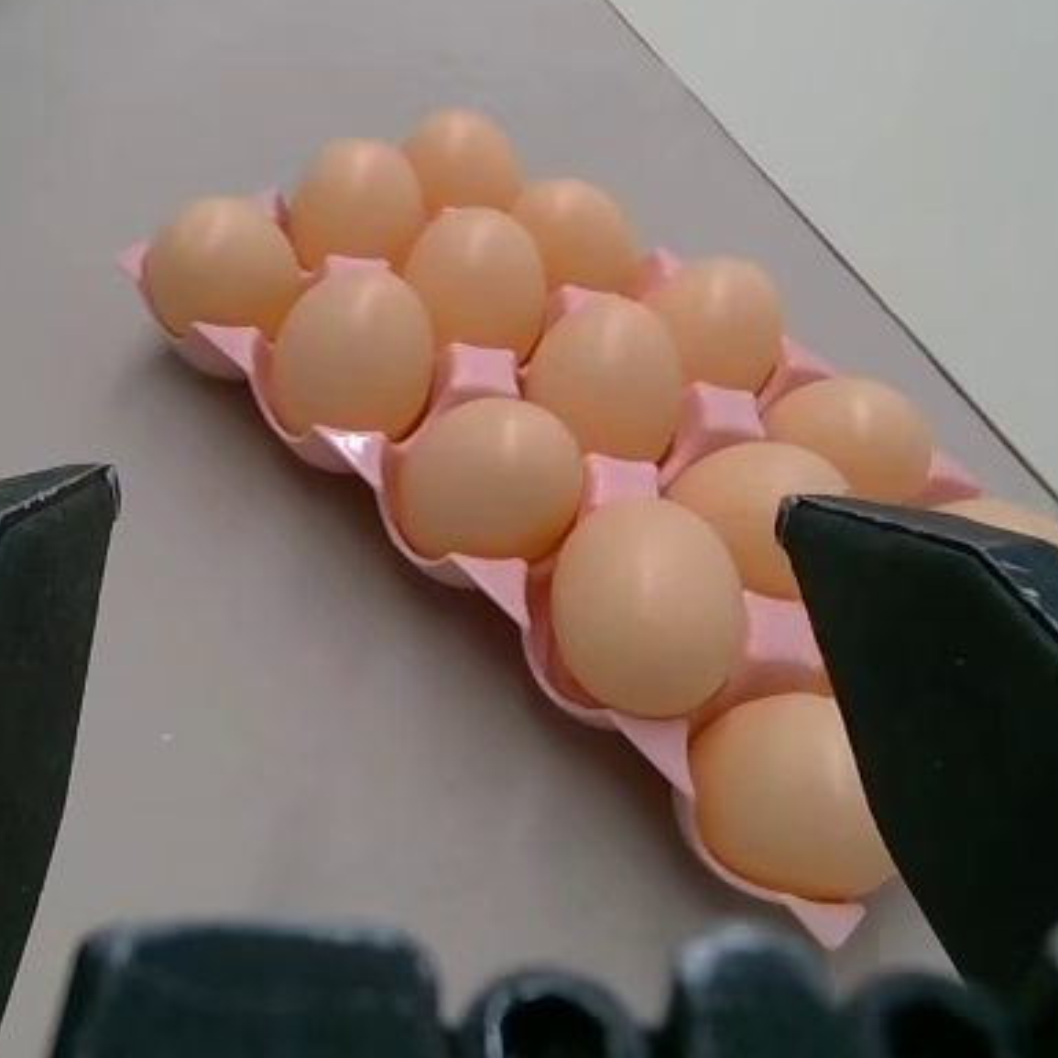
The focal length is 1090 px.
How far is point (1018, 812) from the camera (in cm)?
6.9
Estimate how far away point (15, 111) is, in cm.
37.3
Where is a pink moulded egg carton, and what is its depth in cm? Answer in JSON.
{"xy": [784, 663], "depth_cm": 23.0}
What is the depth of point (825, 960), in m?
0.214
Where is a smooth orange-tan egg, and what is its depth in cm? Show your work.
Location: (784, 817)
Opposite edges: (745, 704), (813, 898)
Size in pixels = √((813 − 745)² + (898 − 704)²) = 206 px
Actual size ≈ 3.7 cm
Distance from the camera = focal length × actual size / size in pixels = 1090 × 3.7 / 206 = 19.6 cm
